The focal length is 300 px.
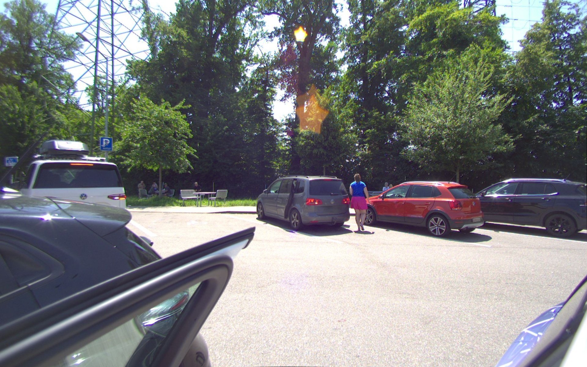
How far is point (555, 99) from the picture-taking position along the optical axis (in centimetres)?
2329

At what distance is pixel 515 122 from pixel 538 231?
14.0 metres

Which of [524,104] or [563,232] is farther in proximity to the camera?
[524,104]

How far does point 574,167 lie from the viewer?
773 inches

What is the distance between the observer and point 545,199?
28.5ft

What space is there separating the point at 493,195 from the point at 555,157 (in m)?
14.8

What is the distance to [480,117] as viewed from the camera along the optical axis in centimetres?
1588

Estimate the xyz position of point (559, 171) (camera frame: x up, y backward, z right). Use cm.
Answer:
(51, -1899, 1685)

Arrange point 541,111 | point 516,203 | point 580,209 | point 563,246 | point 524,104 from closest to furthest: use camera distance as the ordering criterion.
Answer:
point 563,246
point 580,209
point 516,203
point 541,111
point 524,104

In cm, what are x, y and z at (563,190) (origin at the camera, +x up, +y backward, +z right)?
(-28, -851, 768)

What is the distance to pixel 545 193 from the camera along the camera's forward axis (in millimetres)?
8736

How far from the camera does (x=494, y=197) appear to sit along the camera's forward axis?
31.6 ft

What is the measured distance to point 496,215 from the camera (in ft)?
31.6

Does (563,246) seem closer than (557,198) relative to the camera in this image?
Yes

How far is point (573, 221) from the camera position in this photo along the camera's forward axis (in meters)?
8.46

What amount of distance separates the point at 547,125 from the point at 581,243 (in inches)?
595

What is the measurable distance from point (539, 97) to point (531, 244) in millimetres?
18480

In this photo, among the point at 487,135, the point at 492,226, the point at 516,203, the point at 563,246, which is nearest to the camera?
the point at 563,246

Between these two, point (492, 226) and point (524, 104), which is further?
point (524, 104)

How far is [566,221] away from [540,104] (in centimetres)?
1655

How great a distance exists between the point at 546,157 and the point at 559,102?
5.71 metres

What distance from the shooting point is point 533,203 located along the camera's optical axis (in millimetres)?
8897

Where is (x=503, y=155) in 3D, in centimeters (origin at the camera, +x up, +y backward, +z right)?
(153, -1992, 1405)
